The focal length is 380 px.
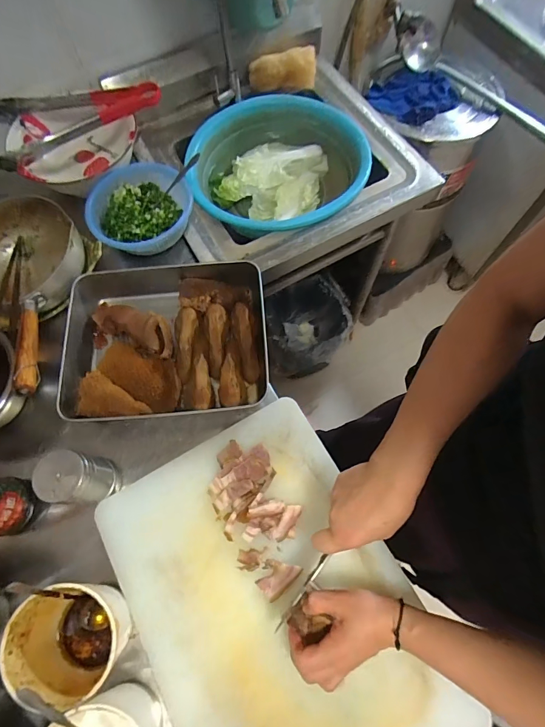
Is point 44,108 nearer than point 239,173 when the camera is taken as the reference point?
Yes

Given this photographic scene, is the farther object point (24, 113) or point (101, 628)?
point (24, 113)

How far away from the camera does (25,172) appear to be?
2.161 feet

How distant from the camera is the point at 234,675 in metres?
0.437

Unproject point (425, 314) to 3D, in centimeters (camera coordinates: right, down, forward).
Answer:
(58.2, -18.6, 144.3)

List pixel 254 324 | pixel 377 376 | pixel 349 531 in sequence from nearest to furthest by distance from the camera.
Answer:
pixel 349 531 → pixel 254 324 → pixel 377 376

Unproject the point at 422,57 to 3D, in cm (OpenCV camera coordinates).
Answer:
(35.7, -72.9, 90.7)

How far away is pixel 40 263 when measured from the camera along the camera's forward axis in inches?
26.96

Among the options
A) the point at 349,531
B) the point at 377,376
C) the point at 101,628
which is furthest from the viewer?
the point at 377,376

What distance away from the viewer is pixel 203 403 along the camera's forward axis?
54.5 cm

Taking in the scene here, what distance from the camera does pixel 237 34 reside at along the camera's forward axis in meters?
0.745

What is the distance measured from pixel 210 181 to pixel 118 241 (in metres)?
0.292

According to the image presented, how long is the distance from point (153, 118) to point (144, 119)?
0.075 ft

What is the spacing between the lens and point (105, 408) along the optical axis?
54.5 cm

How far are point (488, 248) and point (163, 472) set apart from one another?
127.4 cm

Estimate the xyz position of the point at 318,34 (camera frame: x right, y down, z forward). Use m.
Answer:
(0.107, -0.757, 0.876)

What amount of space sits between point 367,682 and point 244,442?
0.307 meters

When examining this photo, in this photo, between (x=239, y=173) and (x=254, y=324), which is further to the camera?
(x=239, y=173)

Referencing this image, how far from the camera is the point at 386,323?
143.8 centimetres

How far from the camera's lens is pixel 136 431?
579 millimetres

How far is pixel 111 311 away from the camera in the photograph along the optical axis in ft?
1.914

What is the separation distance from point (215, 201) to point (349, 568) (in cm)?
71.6

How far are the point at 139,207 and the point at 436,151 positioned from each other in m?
0.673
